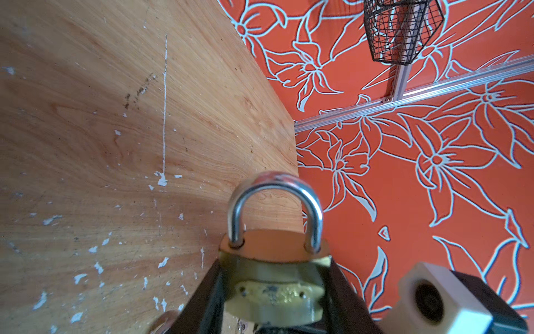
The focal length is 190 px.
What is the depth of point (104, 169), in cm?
15.4
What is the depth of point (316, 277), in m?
0.076
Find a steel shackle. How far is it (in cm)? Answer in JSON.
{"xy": [267, 180], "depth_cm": 6.9}
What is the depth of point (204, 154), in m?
0.267
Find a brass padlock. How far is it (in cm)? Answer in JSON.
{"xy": [275, 265], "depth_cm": 7.2}
